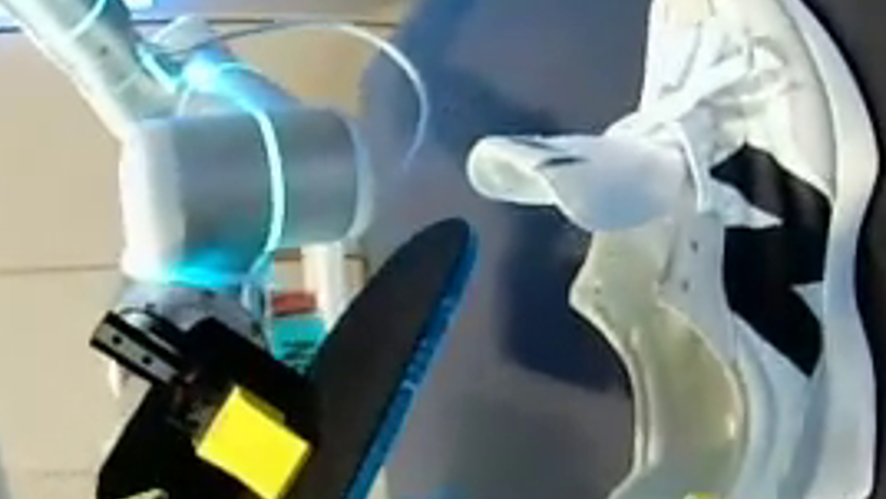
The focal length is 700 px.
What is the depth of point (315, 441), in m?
0.201
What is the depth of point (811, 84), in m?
0.266
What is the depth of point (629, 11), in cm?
45.0
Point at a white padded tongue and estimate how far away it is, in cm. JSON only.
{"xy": [613, 180], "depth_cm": 25.4}
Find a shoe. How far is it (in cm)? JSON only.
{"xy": [722, 196], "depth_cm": 27.1}
